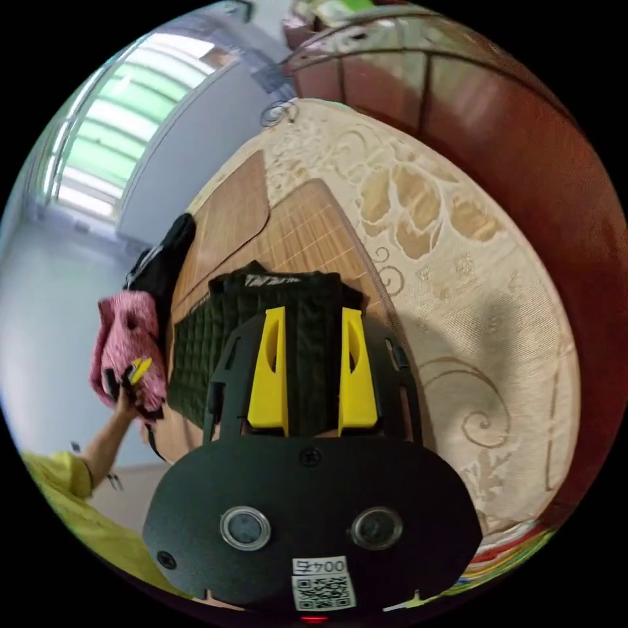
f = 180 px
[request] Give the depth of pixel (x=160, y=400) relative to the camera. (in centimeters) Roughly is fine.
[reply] That's 65 centimeters.
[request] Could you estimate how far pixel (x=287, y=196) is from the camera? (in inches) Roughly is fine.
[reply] I'd estimate 17 inches.
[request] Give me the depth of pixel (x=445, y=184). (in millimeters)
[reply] Approximately 184 millimeters.
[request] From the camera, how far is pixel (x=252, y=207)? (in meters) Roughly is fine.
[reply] Looks like 0.52 meters.
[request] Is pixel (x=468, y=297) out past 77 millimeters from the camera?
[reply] Yes
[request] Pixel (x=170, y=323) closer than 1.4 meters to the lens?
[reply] Yes
